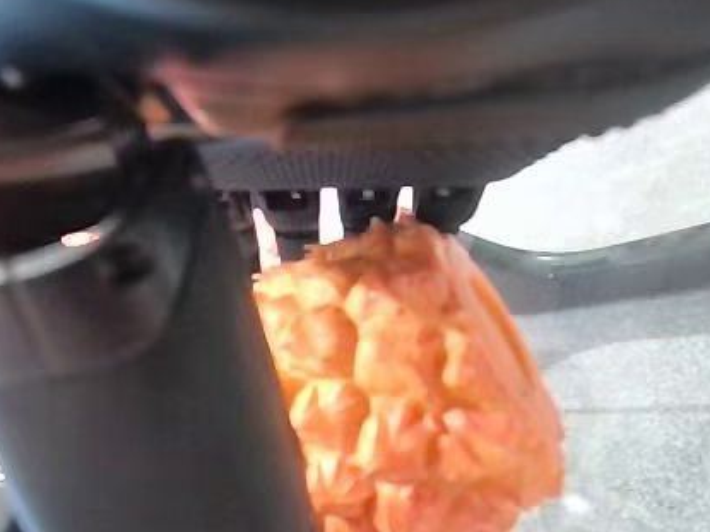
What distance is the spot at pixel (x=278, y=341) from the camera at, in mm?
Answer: Looks like 110 mm.
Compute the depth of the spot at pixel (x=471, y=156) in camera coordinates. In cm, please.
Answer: Looks like 6.8 cm.
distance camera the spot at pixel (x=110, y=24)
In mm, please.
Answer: I'd say 43 mm.
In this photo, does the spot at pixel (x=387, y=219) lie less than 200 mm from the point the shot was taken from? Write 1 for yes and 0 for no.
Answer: 1
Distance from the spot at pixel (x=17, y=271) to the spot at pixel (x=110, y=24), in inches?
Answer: They're about 0.8 in apart.
